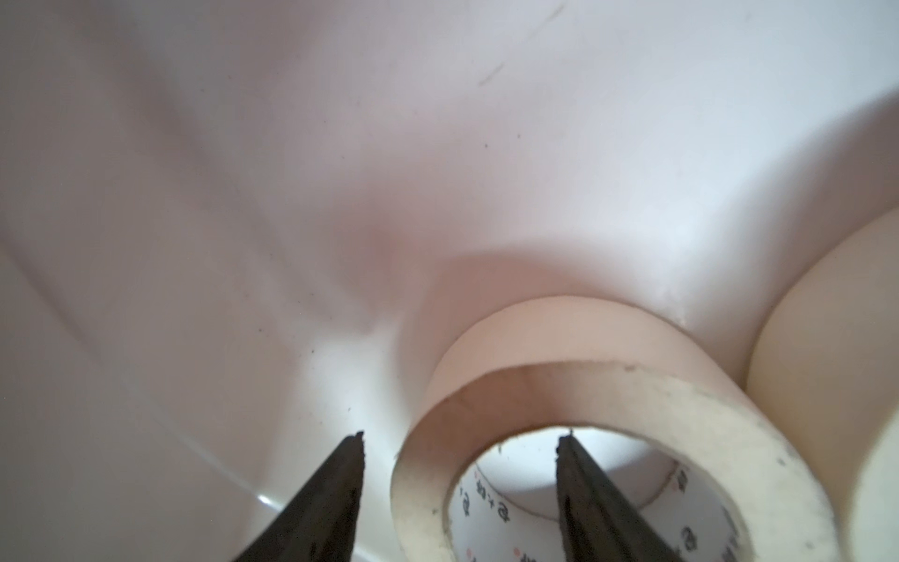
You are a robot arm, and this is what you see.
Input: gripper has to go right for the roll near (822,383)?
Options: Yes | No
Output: Yes
